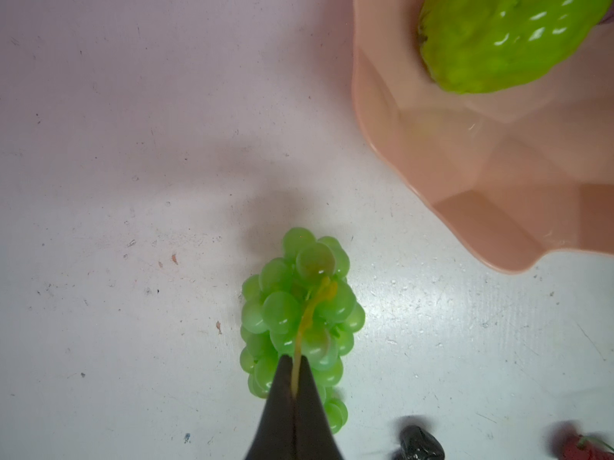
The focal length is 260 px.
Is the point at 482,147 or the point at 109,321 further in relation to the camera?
the point at 109,321

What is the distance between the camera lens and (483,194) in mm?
170

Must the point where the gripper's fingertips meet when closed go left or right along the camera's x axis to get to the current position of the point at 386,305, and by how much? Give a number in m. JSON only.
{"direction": "right", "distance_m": 0.071}

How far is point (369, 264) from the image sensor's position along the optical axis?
0.677 ft

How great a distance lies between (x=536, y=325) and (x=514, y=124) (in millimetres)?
152

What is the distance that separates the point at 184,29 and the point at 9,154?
0.159m

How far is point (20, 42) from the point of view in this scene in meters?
0.165

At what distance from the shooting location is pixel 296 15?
17.1 cm

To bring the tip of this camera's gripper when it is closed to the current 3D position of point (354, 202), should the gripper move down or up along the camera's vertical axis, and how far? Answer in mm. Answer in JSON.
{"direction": "up", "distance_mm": 69}

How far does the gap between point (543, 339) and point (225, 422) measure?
0.910 feet

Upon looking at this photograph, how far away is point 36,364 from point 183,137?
8.94 inches

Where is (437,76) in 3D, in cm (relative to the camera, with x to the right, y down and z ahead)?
(7.2, -8.0, 14.8)

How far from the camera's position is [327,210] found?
0.644ft

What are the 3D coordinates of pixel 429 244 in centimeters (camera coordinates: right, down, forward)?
(9.3, 1.0, 20.6)

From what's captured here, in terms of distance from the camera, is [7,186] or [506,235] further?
[7,186]

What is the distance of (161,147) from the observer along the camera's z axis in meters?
0.182

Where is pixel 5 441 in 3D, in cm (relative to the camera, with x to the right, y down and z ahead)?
(-27.9, 18.3, 22.2)

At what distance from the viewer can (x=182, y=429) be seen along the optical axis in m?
0.228

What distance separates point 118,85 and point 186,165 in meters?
0.069

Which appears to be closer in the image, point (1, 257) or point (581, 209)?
point (581, 209)

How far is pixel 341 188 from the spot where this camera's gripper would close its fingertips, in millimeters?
130

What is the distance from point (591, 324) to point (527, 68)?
0.697 feet

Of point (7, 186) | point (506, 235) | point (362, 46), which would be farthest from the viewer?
point (7, 186)

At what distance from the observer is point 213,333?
211 millimetres

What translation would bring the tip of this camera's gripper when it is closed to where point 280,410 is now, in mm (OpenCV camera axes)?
(0, -5, -26)

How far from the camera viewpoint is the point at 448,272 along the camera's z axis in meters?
0.211

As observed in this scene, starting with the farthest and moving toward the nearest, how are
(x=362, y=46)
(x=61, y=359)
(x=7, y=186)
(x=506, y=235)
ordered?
(x=61, y=359), (x=7, y=186), (x=506, y=235), (x=362, y=46)
